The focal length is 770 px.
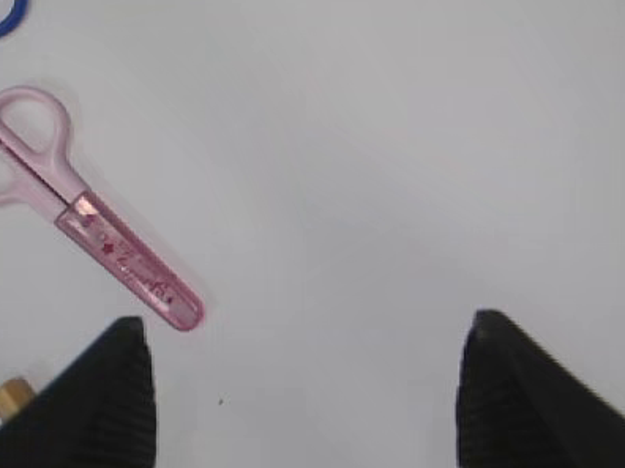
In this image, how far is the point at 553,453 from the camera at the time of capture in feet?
0.28

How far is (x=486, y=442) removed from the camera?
0.11 meters

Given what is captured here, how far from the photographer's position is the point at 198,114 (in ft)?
1.03

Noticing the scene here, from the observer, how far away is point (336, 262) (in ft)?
1.02

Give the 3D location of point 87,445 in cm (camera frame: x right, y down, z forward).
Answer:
(-2.4, 2.3, 8.7)

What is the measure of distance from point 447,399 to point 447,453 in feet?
0.07

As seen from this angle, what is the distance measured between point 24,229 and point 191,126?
0.257 feet

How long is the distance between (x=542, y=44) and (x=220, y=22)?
0.13m

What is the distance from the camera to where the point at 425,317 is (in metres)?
0.31

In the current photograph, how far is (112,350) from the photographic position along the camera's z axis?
0.341 ft

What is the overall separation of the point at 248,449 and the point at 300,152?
0.12 meters

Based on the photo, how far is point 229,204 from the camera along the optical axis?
313 millimetres

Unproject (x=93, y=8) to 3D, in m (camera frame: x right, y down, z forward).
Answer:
(-0.091, -0.093, 0.316)

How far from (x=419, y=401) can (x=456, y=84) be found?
0.13 meters

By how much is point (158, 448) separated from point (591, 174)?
20.2 cm

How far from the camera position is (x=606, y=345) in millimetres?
309

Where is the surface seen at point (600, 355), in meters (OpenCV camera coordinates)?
(0.112, 0.047, 0.309)

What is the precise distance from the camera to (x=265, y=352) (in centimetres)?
31.1
